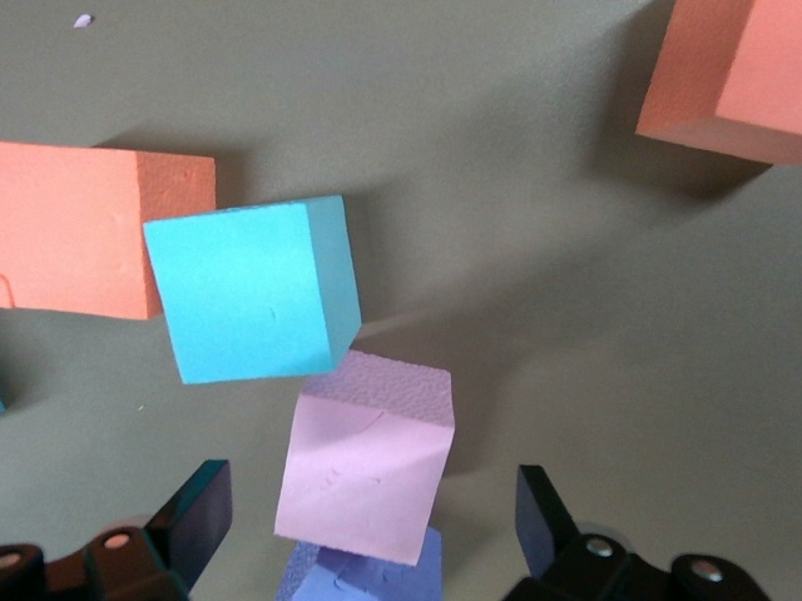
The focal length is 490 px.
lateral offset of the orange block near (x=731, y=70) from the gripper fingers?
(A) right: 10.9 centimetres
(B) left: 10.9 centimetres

(A) right: 10.9 centimetres

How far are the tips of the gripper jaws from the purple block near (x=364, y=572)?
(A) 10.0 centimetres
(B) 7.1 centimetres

(B) 7.1 centimetres

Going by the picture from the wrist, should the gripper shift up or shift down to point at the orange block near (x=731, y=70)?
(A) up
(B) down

(A) up

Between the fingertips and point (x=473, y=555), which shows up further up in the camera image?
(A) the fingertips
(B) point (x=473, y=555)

(A) the fingertips

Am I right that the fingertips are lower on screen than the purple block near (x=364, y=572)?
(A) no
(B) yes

(A) no

